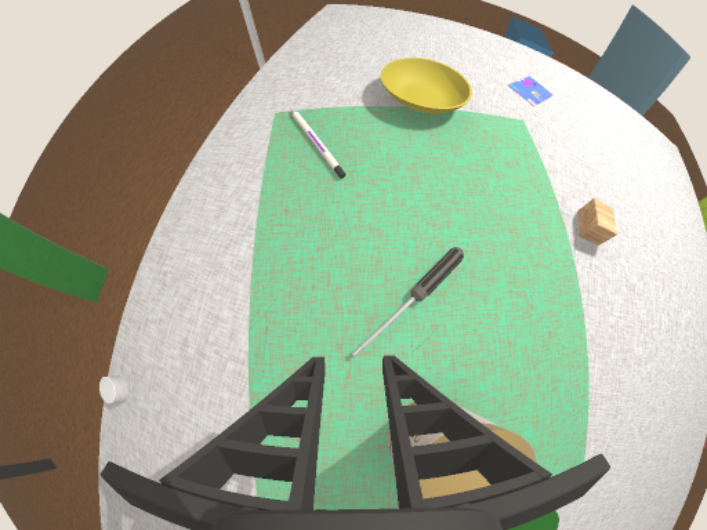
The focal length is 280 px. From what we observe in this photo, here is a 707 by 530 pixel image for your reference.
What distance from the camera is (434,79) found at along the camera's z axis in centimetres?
30.1

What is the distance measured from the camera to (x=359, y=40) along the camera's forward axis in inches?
13.83

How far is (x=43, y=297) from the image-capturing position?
114.1 cm

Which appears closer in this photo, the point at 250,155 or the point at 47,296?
the point at 250,155

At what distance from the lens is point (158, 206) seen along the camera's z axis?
4.271 ft

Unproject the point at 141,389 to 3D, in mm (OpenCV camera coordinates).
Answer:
(-213, 125, 201)

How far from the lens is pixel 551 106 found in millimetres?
308

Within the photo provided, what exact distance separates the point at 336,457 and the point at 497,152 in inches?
13.78

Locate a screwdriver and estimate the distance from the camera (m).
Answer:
[423,287], 0.215 m

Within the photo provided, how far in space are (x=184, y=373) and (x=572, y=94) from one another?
0.704m

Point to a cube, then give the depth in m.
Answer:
(597,222), 0.210 m

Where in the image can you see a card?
(530, 90)

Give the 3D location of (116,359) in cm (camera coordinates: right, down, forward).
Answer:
(-25.5, 10.2, 20.9)

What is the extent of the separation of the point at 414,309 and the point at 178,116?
2.177m

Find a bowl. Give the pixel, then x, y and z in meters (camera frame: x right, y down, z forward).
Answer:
[425,84], at (0.096, -0.238, 0.304)

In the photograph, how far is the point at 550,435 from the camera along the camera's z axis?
0.181 meters

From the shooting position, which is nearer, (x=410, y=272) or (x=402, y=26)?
(x=410, y=272)

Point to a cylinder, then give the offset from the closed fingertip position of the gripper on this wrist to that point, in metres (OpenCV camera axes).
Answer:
(113, 389), offset (-0.235, 0.085, 0.078)

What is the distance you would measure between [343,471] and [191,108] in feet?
7.330

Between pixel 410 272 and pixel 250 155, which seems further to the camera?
pixel 250 155

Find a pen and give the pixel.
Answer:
[319, 145]

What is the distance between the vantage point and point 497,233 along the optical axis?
242 millimetres

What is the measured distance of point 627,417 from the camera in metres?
0.174
